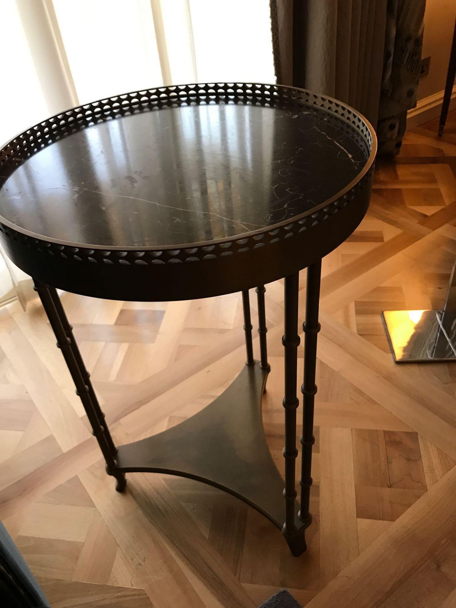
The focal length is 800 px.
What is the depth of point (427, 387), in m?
1.60
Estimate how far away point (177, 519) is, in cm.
141.4
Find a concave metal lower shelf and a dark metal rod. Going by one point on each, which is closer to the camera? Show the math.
Concave metal lower shelf: at (220, 449), depth ≈ 145.2 cm
Dark metal rod: at (308, 384), depth ≈ 117.1 cm
Comparison: 117.1 < 145.2
Closer to the camera: dark metal rod
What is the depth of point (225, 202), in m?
1.07
